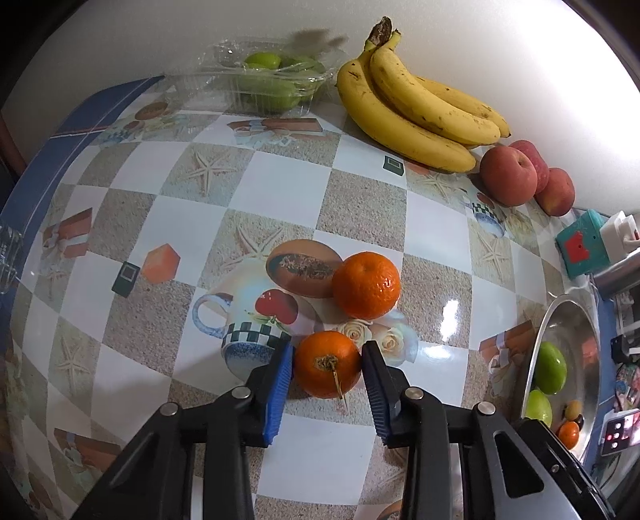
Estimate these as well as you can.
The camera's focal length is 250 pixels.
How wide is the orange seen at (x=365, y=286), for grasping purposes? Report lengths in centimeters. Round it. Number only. 4
